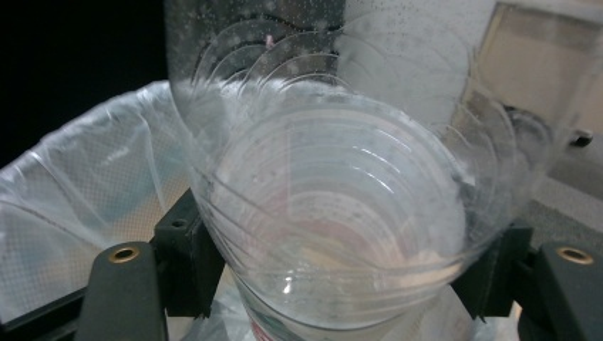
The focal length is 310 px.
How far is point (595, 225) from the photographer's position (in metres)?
1.185

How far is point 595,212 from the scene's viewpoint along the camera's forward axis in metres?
1.228

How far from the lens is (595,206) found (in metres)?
1.249
